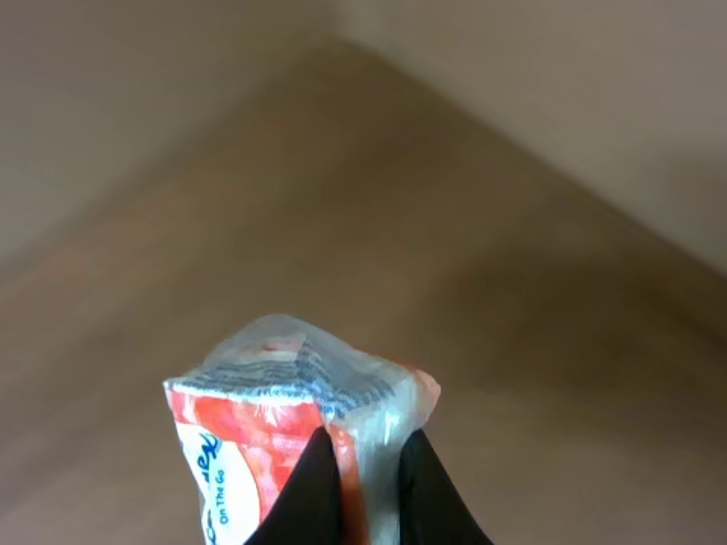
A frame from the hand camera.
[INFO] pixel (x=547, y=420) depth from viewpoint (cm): 24.8
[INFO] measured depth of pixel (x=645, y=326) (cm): 26.9
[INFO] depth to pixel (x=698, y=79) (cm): 23.9
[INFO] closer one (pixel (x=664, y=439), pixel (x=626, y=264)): pixel (x=664, y=439)
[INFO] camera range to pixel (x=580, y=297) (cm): 27.9
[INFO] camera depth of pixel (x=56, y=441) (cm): 25.6
